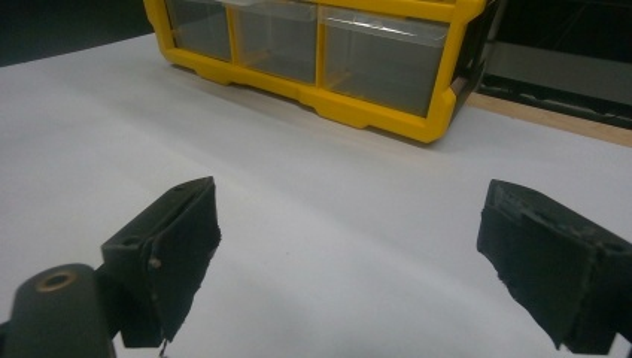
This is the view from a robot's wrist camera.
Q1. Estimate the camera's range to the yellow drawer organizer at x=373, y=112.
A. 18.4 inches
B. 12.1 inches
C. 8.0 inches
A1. B

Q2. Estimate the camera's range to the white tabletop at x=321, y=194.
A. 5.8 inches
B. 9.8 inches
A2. B

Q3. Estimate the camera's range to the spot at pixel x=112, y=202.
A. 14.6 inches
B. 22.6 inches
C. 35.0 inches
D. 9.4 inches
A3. D

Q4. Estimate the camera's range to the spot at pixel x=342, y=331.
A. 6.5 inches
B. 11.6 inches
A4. A

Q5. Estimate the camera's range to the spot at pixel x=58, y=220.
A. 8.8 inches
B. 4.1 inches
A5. A

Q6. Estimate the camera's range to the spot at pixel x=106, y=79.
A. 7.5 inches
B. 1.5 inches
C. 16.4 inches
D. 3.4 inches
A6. C

